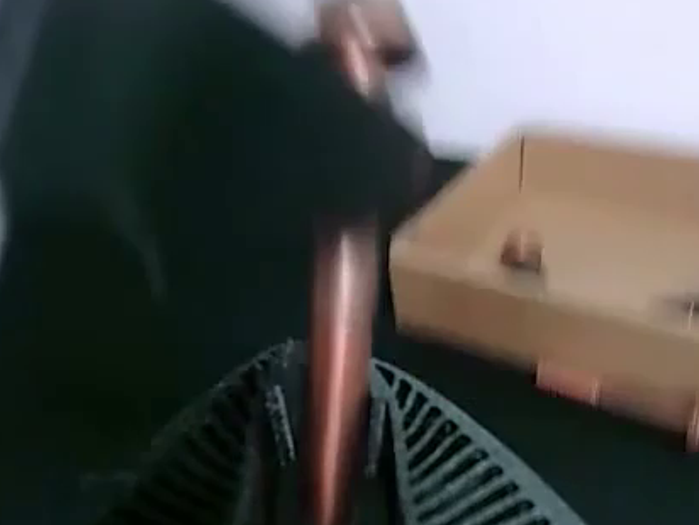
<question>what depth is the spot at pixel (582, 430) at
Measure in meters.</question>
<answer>It's roughly 0.289 meters from the lens.</answer>
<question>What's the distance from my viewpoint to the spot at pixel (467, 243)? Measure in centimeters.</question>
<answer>Its depth is about 41.7 centimeters.</answer>
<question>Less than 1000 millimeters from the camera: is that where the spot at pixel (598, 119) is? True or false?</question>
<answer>true</answer>
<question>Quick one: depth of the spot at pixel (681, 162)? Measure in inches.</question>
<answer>Estimated at 15.4 inches.</answer>
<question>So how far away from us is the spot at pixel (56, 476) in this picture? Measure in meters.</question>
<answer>0.297 meters or so.</answer>
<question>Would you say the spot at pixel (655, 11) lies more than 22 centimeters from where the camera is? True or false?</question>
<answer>true</answer>
